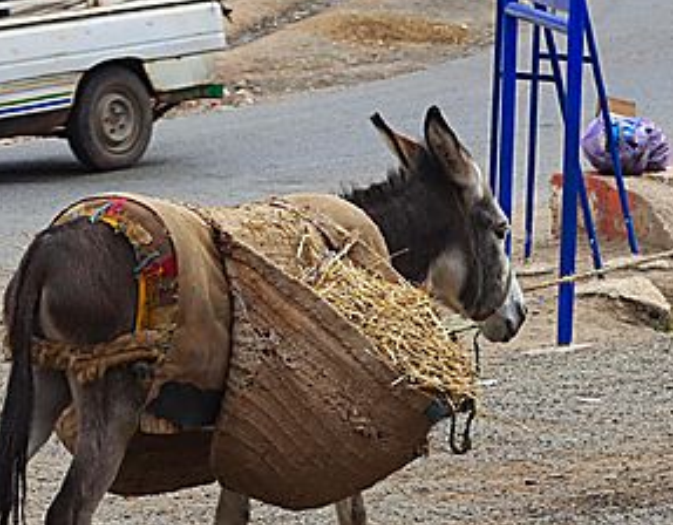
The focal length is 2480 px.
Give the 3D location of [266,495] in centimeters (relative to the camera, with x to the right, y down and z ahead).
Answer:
(-19, 62, 669)

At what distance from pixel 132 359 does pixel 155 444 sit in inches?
18.4

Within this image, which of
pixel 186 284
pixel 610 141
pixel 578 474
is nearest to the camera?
pixel 186 284

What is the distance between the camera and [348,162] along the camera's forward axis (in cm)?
1722

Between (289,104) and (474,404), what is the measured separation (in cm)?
1350

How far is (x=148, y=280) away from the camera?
6406 mm

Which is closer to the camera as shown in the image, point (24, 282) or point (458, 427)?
point (24, 282)

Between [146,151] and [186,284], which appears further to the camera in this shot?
[146,151]

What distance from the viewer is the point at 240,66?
2219cm

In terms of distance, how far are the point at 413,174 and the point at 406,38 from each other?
16.2m

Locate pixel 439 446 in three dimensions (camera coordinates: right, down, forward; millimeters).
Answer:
(408, 727, 9842)

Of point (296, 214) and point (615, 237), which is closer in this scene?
point (296, 214)

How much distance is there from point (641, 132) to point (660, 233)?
0.85 metres

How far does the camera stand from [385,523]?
8.42 metres

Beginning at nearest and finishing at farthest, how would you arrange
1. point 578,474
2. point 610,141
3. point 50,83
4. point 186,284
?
point 186,284
point 578,474
point 610,141
point 50,83

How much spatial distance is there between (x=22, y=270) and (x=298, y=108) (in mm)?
13505

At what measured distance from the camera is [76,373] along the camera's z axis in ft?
21.2

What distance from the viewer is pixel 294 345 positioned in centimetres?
659

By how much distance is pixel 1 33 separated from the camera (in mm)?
16803

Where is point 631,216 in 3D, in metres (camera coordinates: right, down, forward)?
(1.59, -0.24, 13.28)

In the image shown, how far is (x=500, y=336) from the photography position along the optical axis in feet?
26.1

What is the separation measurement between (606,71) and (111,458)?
50.9 ft

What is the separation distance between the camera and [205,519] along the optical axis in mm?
8770
